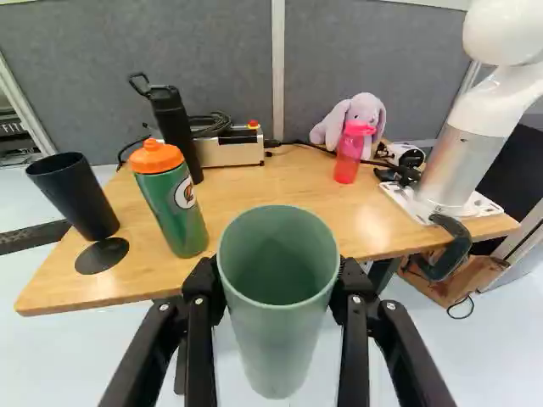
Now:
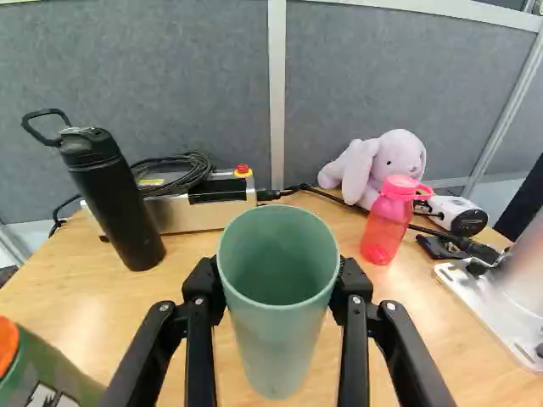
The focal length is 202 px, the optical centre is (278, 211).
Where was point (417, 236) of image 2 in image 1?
[374, 169]
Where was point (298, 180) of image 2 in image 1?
[294, 136]
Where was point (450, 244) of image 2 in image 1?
[395, 173]
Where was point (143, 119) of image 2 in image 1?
[179, 85]
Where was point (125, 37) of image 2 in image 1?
[169, 22]
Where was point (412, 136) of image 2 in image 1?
[374, 98]
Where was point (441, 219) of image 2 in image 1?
[393, 158]
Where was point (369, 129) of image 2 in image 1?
[350, 95]
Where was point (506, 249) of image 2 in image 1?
[424, 169]
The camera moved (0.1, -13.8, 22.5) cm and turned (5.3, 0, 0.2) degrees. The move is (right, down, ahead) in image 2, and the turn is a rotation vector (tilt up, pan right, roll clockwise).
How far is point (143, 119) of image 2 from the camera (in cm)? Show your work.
Same point in image 1: (179, 85)
Lens distortion: small
Without the rotation = (179, 85) rotated by (-5.3, 0, -0.2) degrees = (184, 110)
Shift in x = 184 - 143 = 41 px
Pixels from centre = 184 - 278 = -94 px
Depth = (focal length · move right - pixels from centre · move ahead) / shift = (202 · 0.1 - (-94) · 22.5) / 41 = (20.2 - (-2115)) / 41 = 2135.2 / 41 = 52.1 cm
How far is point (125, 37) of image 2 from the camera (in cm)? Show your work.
Same point in image 1: (169, 22)
Lens distortion: too large to triangulate
Depth ≈ 43.0 cm
